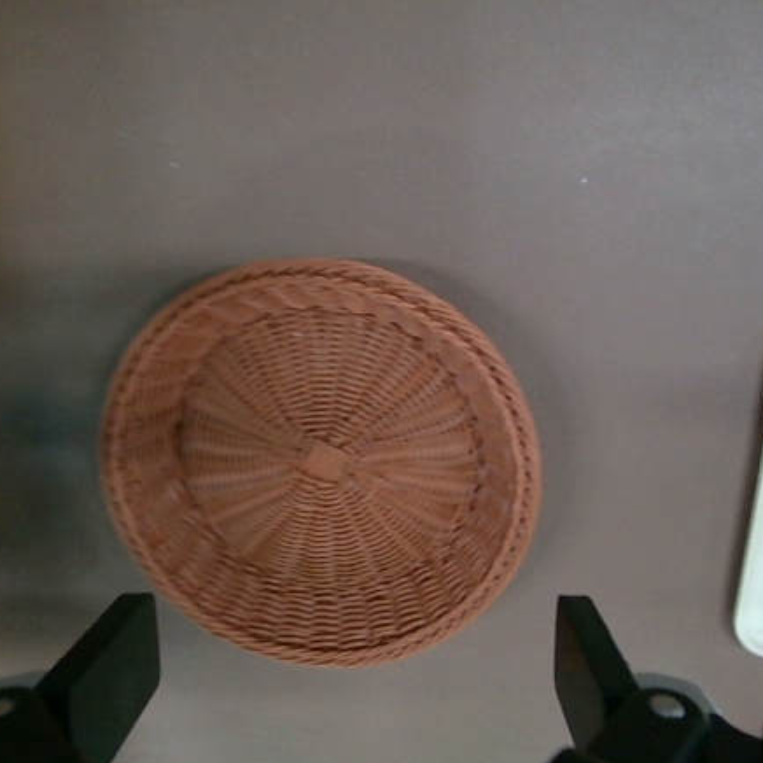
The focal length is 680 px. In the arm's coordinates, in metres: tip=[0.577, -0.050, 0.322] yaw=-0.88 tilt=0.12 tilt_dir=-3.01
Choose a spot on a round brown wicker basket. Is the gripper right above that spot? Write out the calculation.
Round brown wicker basket: at (321, 452)
Where the gripper would land: (420, 346)
Gap right in the image ≈ -0.071 m
Gap up in the image ≈ -0.078 m
Image right, in the arm's axes = (cos(yaw), sin(yaw)) = (cos(-0.88), sin(-0.88)) = (0.637, -0.771)
Image up, in the arm's axes = (-sin(yaw), cos(yaw)) = (0.771, 0.637)
Move = gap right × image right + gap up × image up = -0.071 × (0.637, -0.771) + (-0.078) × (0.771, 0.637) = (-0.105, 0.005) m
Target = tip + move = (0.577, -0.050) + (-0.105, 0.005) = (0.472, -0.045) m
Distance to move = √((-0.105)² + 0.005²) = 0.105 m
Lined up (within 0.02 m)? 0.105 ≥ 0.02, so no
